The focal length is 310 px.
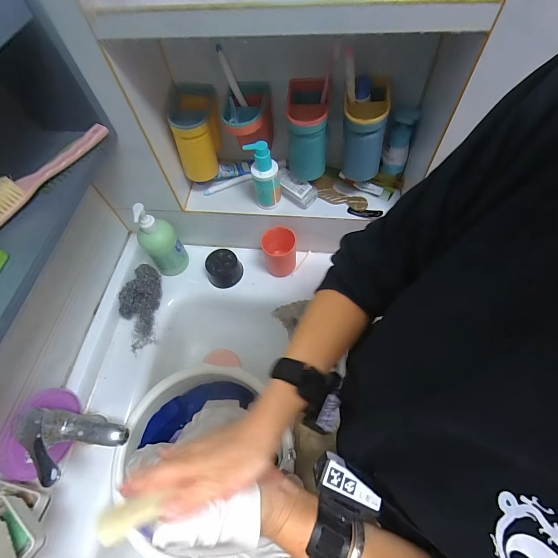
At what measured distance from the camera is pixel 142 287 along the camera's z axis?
0.598 m

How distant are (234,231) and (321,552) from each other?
55.3 cm

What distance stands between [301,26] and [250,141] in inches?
8.69

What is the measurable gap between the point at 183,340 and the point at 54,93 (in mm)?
480

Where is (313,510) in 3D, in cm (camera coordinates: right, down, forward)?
(3.3, 22.5, 30.0)

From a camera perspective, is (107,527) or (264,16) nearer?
(107,527)

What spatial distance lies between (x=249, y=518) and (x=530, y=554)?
207mm

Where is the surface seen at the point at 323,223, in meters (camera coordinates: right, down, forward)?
(0.087, -0.109, 0.607)

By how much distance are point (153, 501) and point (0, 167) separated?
0.523m

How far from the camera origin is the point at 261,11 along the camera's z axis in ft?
1.051

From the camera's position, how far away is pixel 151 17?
34.0 cm

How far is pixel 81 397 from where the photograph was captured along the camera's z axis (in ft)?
1.827

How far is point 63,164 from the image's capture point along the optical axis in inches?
15.92

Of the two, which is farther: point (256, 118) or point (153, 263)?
point (153, 263)

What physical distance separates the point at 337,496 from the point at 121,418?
42.1cm

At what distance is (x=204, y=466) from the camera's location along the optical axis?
287 mm

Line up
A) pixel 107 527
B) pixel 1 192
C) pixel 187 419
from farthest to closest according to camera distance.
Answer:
pixel 187 419 > pixel 1 192 > pixel 107 527

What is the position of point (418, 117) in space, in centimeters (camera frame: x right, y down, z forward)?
(23.2, -26.9, 51.4)

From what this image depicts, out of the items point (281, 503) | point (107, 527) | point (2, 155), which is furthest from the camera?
point (2, 155)

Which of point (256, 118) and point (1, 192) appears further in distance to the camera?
point (256, 118)

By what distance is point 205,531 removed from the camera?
0.264 metres

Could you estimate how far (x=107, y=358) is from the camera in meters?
0.596

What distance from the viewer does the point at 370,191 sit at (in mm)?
607
